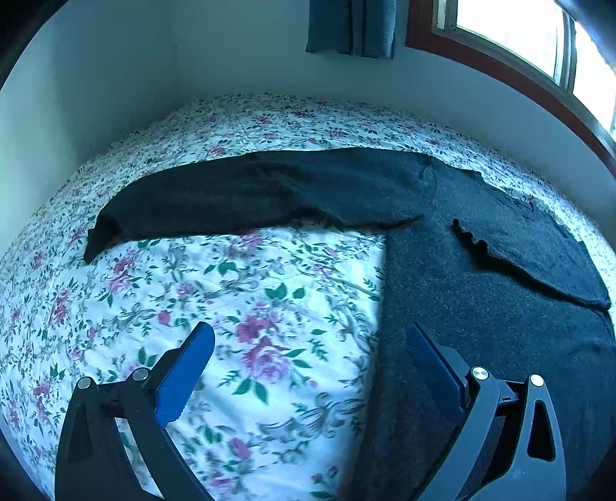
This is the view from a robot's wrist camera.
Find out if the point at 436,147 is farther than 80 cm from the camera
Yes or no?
No.
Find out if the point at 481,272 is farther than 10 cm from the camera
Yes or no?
Yes.
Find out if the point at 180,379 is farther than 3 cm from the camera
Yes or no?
Yes.
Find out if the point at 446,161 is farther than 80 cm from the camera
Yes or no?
No.
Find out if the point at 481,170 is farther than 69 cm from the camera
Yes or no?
No.
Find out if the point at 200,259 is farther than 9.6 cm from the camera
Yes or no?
Yes.
